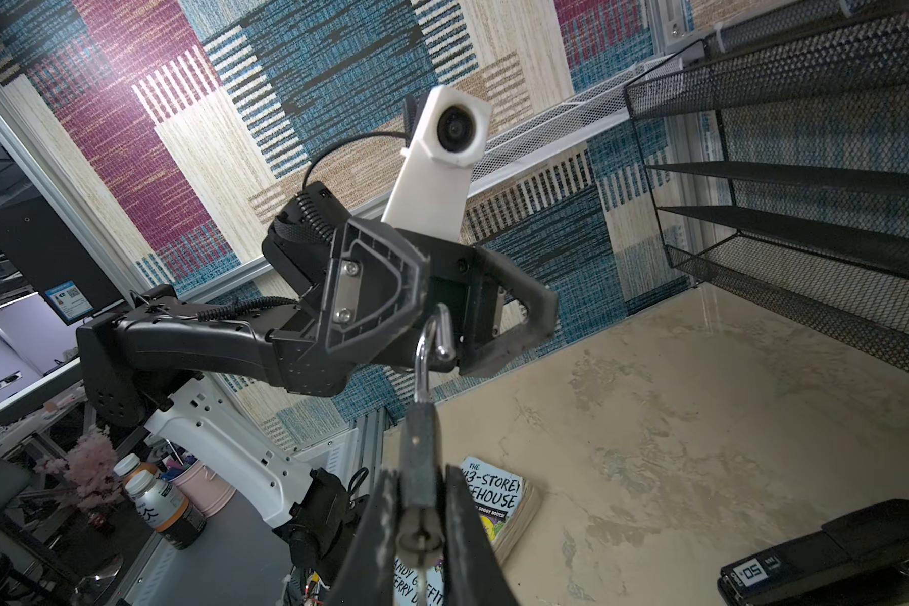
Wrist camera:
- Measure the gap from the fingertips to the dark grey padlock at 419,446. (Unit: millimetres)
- ~13 mm.
